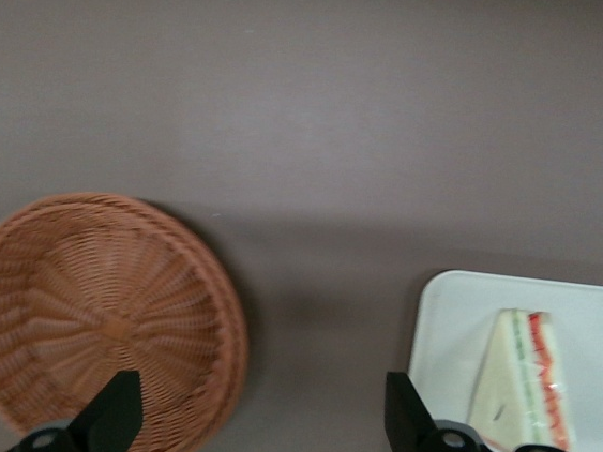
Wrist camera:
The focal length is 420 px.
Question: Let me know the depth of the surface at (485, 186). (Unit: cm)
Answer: 41.6 cm

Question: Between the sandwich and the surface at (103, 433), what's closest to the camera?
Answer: the surface at (103, 433)

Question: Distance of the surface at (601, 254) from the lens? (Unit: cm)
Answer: 41.7 cm

